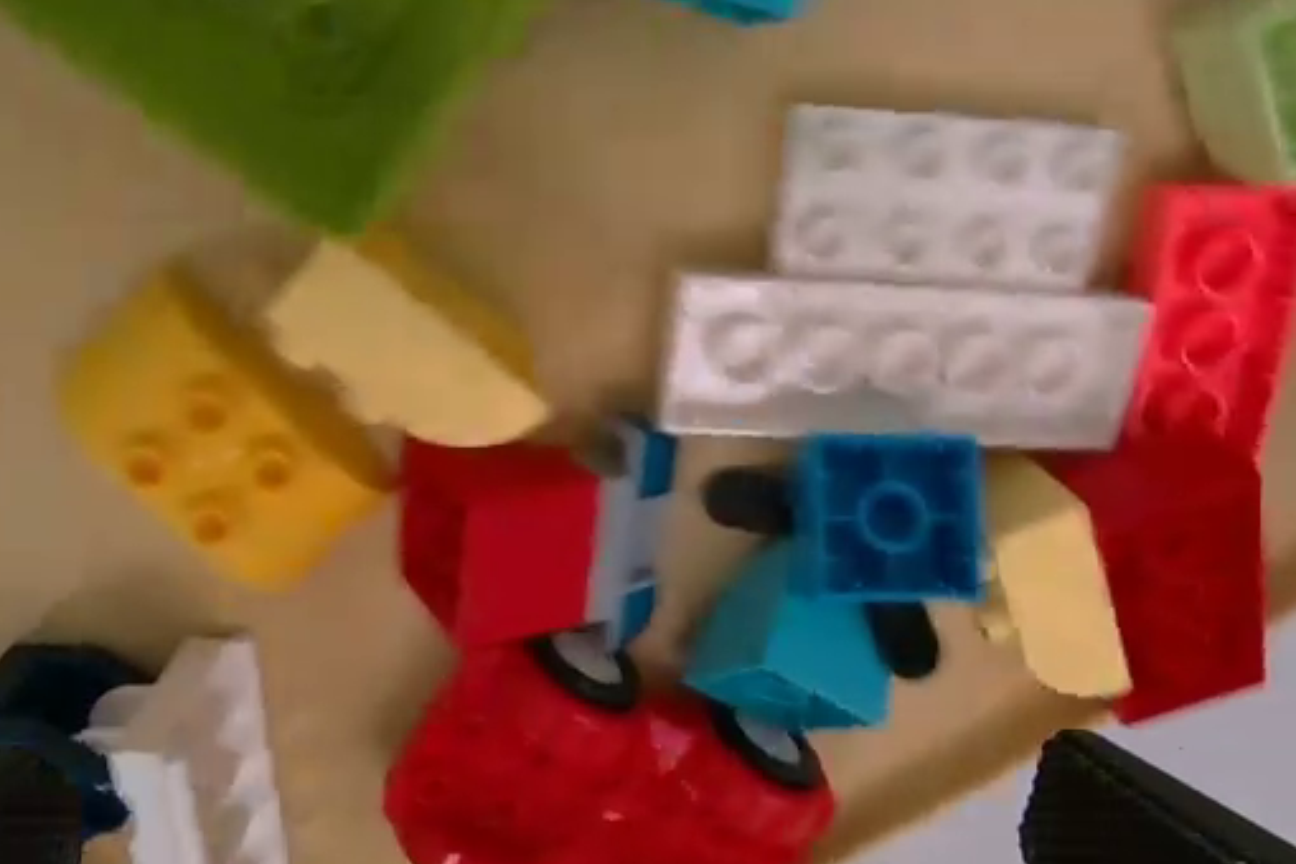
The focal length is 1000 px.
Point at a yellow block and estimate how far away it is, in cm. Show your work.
Position in the image: (181, 405)
Endpoints: (101, 330), (335, 537)
Apparent size = √((335 − 101)² + (537 − 330)²) = 312 px
Physical size ≈ 6.1 cm
Depth = focal length × physical size / apparent size = 1000 × 6.1 / 312 = 19.6 cm
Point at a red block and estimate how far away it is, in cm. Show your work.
Position in the image: (1226, 252)
Endpoints: (1201, 433), (1236, 186)
Apparent size = √((1236 − 1201)² + (433 − 186)²) = 249 px
Physical size ≈ 5.1 cm
Depth = focal length × physical size / apparent size = 1000 × 5.1 / 249 = 20.5 cm
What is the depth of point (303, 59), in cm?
16.7
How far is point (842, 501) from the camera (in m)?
0.193
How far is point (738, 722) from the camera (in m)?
0.215
